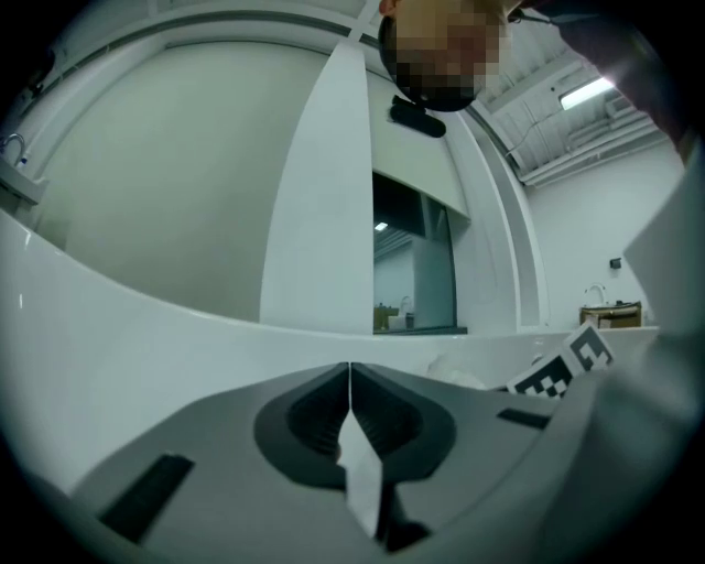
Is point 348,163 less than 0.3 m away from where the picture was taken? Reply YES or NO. NO
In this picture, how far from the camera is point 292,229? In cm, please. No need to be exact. 28 cm
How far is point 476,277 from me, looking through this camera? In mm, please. 932 mm
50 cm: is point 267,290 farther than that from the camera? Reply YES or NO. NO
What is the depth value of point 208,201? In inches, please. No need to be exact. 14 in
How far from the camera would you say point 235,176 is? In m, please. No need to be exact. 0.39 m
